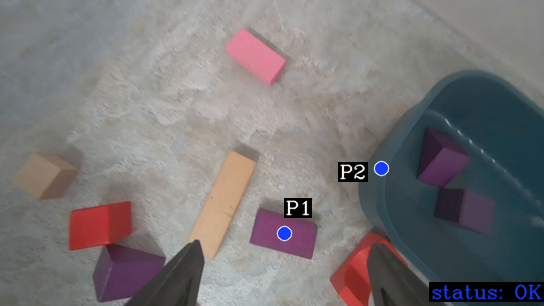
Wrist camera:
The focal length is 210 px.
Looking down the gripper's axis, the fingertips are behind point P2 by 6.7 centimetres.
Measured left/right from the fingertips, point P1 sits 0.4 centimetres left.
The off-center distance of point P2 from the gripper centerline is 7.1 centimetres right.
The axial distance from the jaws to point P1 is 7.1 centimetres.
